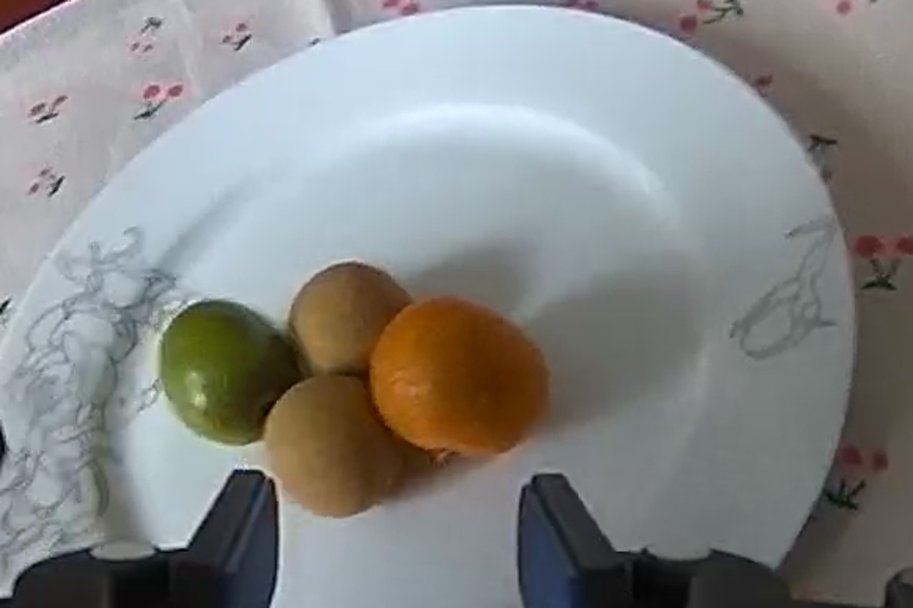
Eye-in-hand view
Prompt: Reading the image from its right edge, does the orange at (458, 374) come later than the green fruit at (227, 369)?
A. yes
B. no
Response: B.

Prompt: In the camera view, does sliding the orange at (458, 374) away from the green fruit at (227, 369) mean moving it left or right?
A. right
B. left
Response: A.

